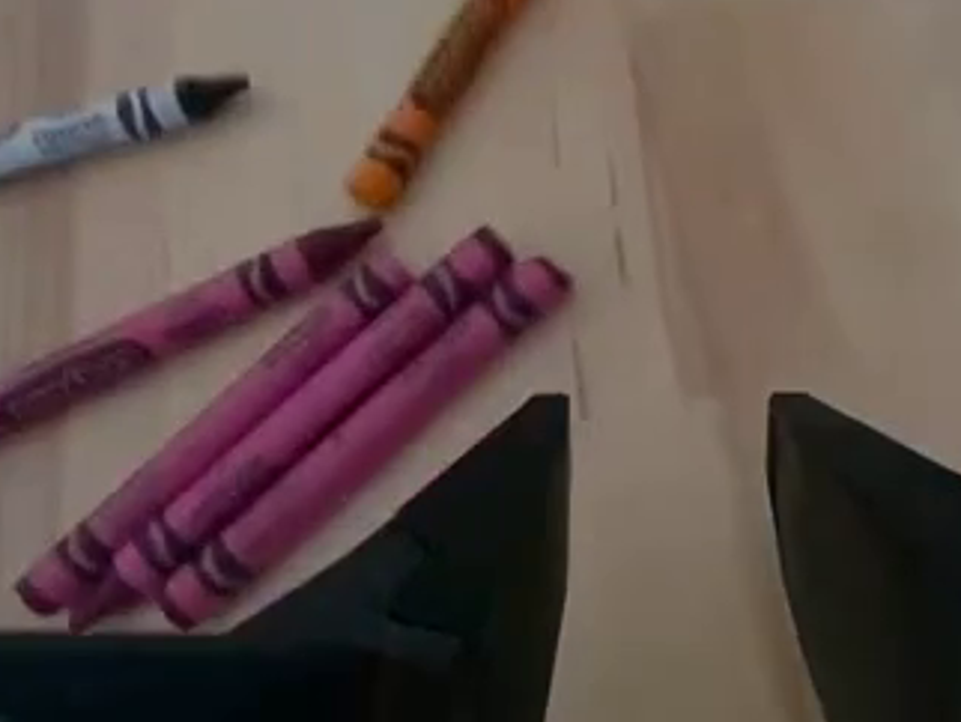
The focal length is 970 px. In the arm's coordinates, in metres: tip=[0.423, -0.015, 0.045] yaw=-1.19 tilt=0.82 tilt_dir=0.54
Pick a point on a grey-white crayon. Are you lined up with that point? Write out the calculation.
Grey-white crayon: pixel (16, 156)
Where the gripper would land if lowered vertically: (714, 524)
Gap right in the picture ≈ -0.131 m
Gap up in the picture ≈ 0.072 m
Picture right, in the arm's axes = (cos(yaw), sin(yaw)) = (cos(-1.19), sin(-1.19)) = (0.372, -0.928)
Picture up, in the arm's axes = (-sin(yaw), cos(yaw)) = (0.928, 0.372)
Move = gap right × picture right + gap up × picture up = -0.131 × (0.372, -0.928) + 0.072 × (0.928, 0.372) = (0.018, 0.148) m
New position = tip + move = (0.423, -0.015) + (0.018, 0.148) = (0.441, 0.133) m
Distance to move = √(0.018² + 0.148²) = 0.149 m
Lined up (within 0.02 m)? 0.149 ≥ 0.02, so no
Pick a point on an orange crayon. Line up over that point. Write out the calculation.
Orange crayon: pixel (470, 28)
Where the gripper would land if lowered vertically: (714, 524)
Gap right in the picture ≈ -0.041 m
Gap up in the picture ≈ 0.092 m
Picture right, in the arm's axes = (cos(yaw), sin(yaw)) = (cos(-1.19), sin(-1.19)) = (0.372, -0.928)
Picture up, in the arm's axes = (-sin(yaw), cos(yaw)) = (0.928, 0.372)
Move = gap right × picture right + gap up × picture up = -0.041 × (0.372, -0.928) + 0.092 × (0.928, 0.372) = (0.070, 0.072) m
New position = tip + move = (0.423, -0.015) + (0.070, 0.072) = (0.493, 0.057) m
Distance to move = √(0.070² + 0.072²) = 0.100 m
Already lined up (within 0.02 m)? 0.100 ≥ 0.02, so no
